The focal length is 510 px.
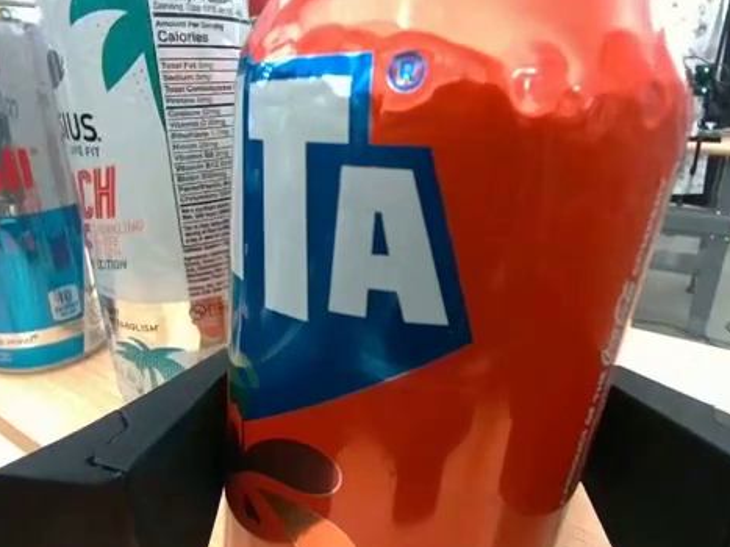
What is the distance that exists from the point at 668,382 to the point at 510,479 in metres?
0.161

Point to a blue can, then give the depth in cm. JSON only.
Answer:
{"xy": [8, 213], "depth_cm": 17.6}

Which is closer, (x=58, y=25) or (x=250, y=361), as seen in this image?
(x=250, y=361)

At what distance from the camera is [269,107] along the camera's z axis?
6.1 centimetres

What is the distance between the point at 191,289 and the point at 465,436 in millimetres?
109

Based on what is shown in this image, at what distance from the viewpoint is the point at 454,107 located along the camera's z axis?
0.053m

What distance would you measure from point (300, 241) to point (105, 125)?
0.098 meters

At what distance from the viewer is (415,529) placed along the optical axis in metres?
0.069

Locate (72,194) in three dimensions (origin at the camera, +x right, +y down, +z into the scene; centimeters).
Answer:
(-11.2, -3.0, 19.0)

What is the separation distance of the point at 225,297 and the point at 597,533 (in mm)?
123

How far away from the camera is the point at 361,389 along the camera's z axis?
0.064 meters

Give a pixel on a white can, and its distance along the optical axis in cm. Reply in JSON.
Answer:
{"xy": [149, 180], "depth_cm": 13.6}

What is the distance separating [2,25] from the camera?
0.159m

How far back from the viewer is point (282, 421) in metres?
0.069

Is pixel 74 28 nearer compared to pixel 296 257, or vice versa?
pixel 296 257

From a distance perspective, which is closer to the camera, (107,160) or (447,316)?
(447,316)

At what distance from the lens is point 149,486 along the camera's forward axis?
0.207 feet

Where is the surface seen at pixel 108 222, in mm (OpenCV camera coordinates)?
(-73, -14, 142)

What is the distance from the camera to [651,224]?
0.211 ft
